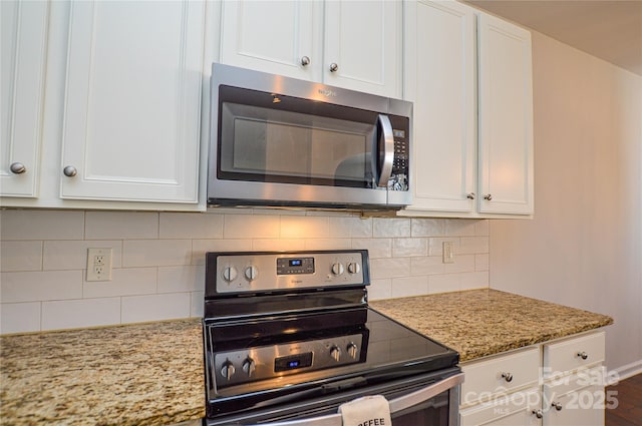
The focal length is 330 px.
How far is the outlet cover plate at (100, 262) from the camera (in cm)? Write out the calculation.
Endpoints: (99, 247), (99, 281)
Actual span ≈ 12.0 cm
Span in pixels = 281 − 247 = 34 px
Depth = focal length × actual span / span in pixels = 330 × 12.0 / 34 = 116.5 cm
